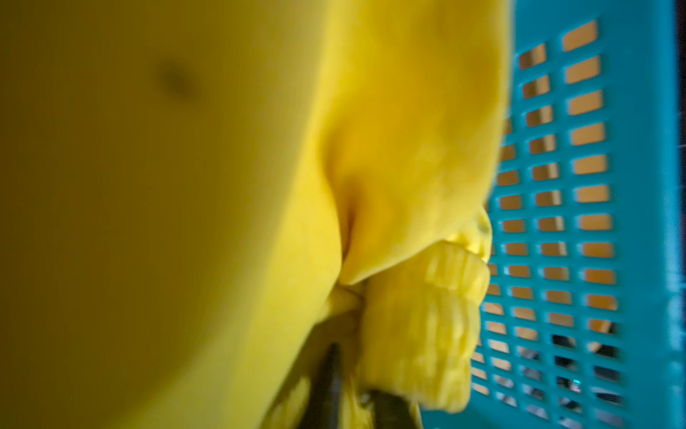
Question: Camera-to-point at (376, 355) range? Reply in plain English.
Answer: 2.9 inches.

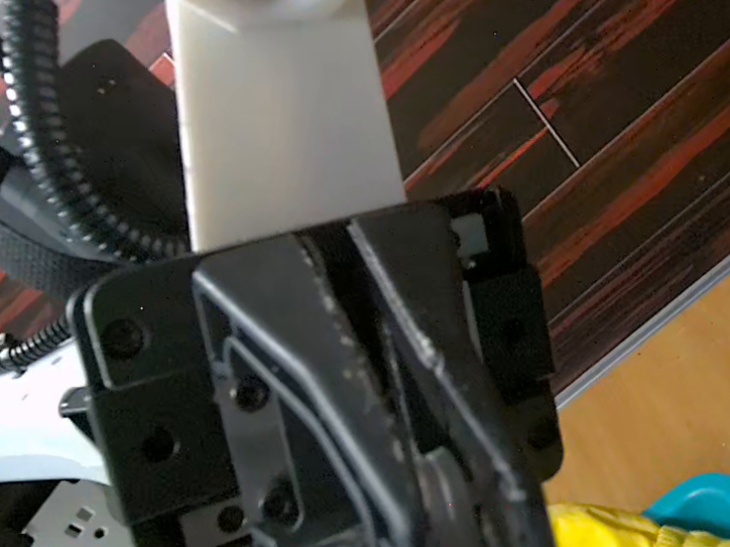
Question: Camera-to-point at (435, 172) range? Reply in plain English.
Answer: 26.8 inches.

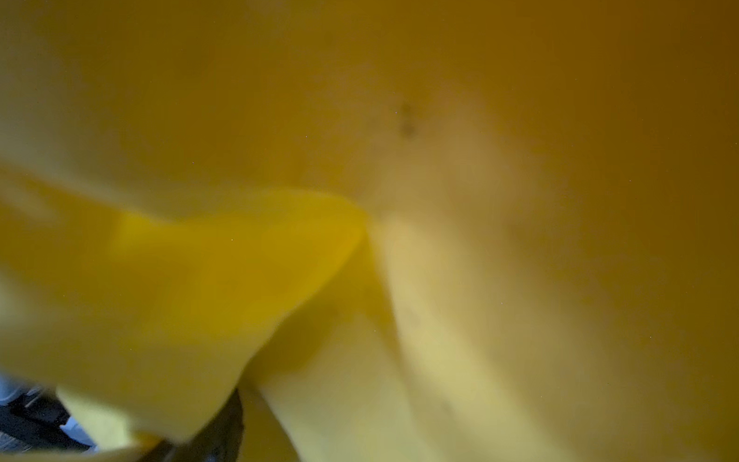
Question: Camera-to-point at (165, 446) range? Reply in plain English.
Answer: 3.1 inches.

